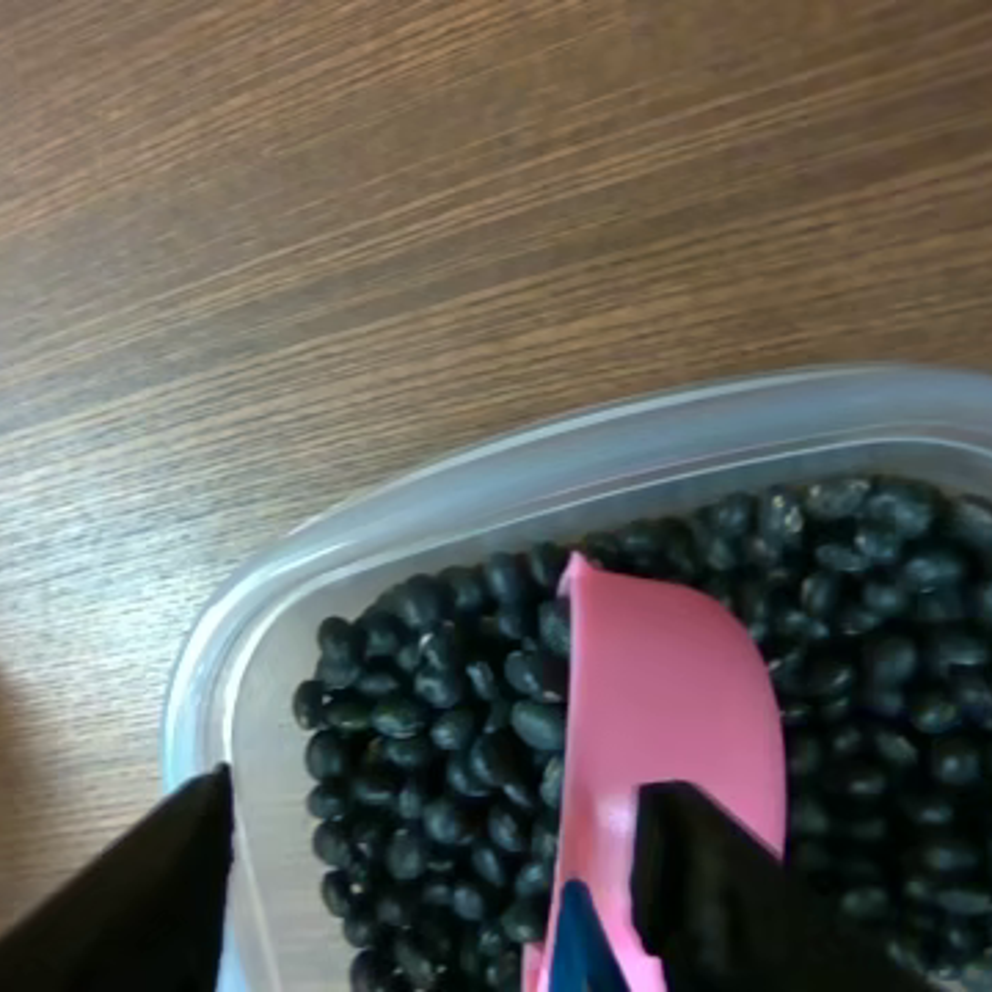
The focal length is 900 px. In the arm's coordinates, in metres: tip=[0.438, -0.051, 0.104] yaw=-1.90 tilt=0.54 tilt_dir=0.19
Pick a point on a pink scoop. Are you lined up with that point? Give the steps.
Pink scoop: at (670, 717)
Going straight down, the gripper lands at: (546, 714)
Offset right in the picture ≈ 0.021 m
Offset up in the picture ≈ 0.002 m
Picture right, in the arm's axes = (cos(yaw), sin(yaw)) = (cos(-1.90), sin(-1.90)) = (-0.323, -0.946)
Picture up, in the arm's axes = (-sin(yaw), cos(yaw)) = (0.946, -0.323)
Move = offset right × picture right + offset up × picture up = 0.021 × (-0.323, -0.946) + 0.002 × (0.946, -0.323) = (-0.005, -0.021) m
Goal = tip + move = (0.438, -0.051) + (-0.005, -0.021) = (0.433, -0.072) m
Length of the move = √((-0.005)² + (-0.021)²) = 0.022 m
Lined up (within 0.02 m)? 0.022 ≥ 0.02, so no
